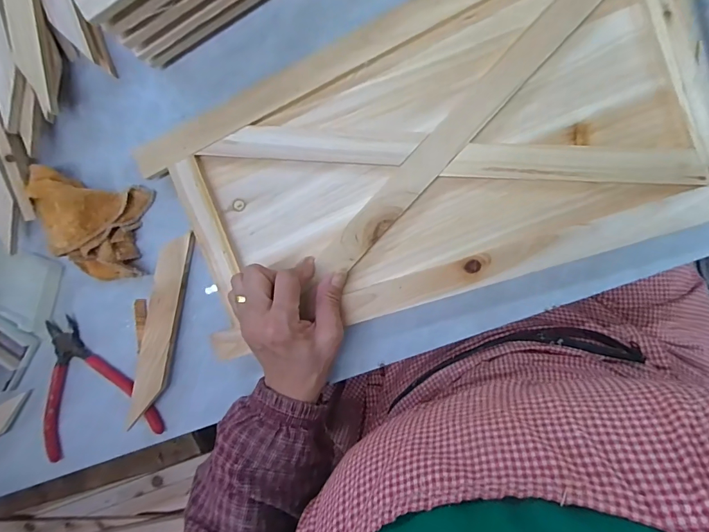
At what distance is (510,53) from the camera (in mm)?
318

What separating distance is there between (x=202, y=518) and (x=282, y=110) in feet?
1.11

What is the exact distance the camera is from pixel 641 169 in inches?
12.36

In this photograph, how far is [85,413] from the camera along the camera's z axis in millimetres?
440

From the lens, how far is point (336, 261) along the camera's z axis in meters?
0.36

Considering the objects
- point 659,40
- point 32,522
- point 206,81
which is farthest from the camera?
point 32,522

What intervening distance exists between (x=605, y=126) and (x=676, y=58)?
0.213 feet

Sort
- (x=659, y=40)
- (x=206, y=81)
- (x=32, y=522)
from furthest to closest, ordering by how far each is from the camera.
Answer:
(x=32, y=522), (x=206, y=81), (x=659, y=40)

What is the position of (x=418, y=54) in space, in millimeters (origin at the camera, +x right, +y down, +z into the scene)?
(52, -172, 332)

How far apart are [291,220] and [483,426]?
23.1 centimetres

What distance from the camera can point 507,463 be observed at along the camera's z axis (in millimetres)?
205

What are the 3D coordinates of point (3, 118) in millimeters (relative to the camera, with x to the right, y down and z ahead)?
(-314, -132, 378)

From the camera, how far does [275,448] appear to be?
311 mm

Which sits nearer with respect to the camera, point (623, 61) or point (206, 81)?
point (623, 61)

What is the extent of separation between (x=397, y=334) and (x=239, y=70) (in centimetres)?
28.1

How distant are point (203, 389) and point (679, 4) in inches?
20.35

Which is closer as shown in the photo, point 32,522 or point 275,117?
point 275,117

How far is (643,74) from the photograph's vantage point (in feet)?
1.01

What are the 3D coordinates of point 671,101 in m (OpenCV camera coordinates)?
(0.242, -0.126, 0.305)

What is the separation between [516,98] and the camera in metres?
0.32

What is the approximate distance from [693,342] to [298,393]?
368mm

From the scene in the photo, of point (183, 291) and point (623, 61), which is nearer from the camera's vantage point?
point (623, 61)

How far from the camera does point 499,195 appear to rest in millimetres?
334
